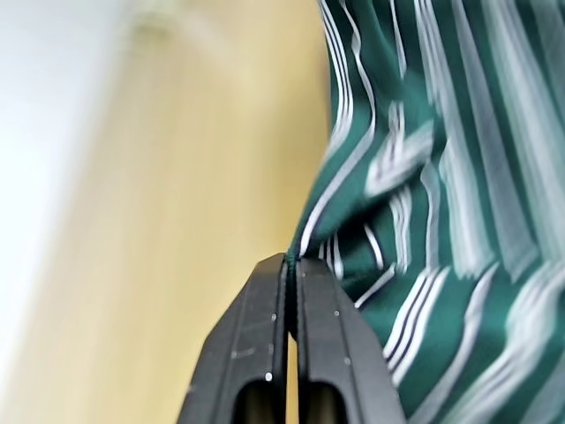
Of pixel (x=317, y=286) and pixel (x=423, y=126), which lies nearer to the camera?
Pixel (x=317, y=286).
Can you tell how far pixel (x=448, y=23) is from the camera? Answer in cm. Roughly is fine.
17 cm.
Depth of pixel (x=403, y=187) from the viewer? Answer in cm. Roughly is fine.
16 cm.
